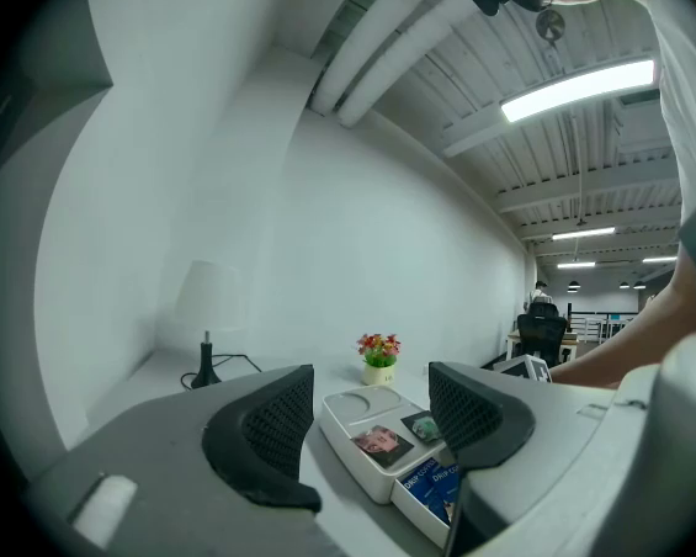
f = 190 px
**How far into the scene is pixel (510, 203), counting from the camera in m?**
2.22m

**Could you tell me how far apart pixel (476, 110) and pixel (437, 174) really are in m?**
0.81m

**Could you estimate how far pixel (527, 203) is from the camera in m?**
1.98m

**pixel (405, 307) vs pixel (213, 361), which is further away**
pixel (405, 307)

**Estimate the distance that separates pixel (527, 203) and pixel (510, 203). Report lengths in m.**
0.29m

**If you stretched a string from pixel (213, 361) straight to pixel (306, 359), how long would it be in m?**
0.40m

